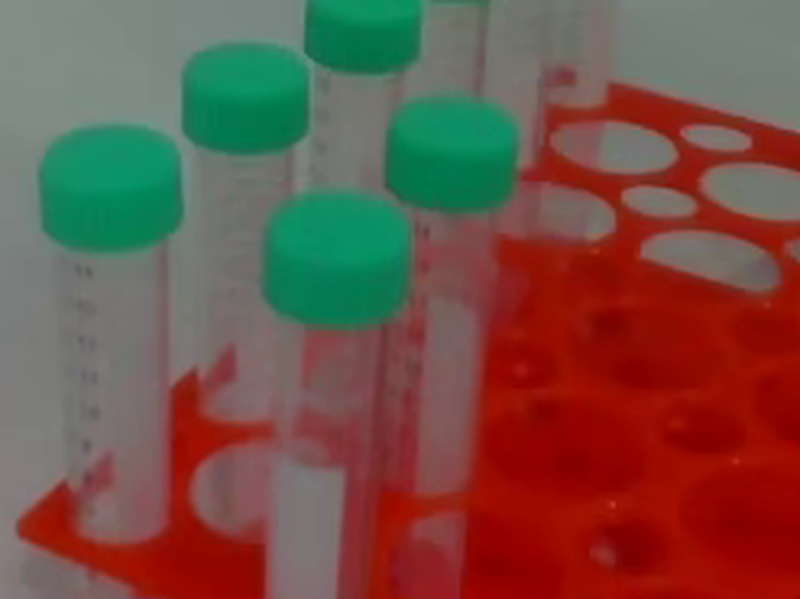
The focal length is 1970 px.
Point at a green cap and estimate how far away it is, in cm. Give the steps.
Pixel: (105, 179)
Opposite edges: (40, 189), (179, 189)
Apparent size = 179 - 40 = 139 px
Real size ≈ 2.0 cm
Depth = focal length · real size / apparent size = 1970 · 2.0 / 139 = 28.3 cm
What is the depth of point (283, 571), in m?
0.292
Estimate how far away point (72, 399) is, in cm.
29.8
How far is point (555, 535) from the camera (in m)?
0.315
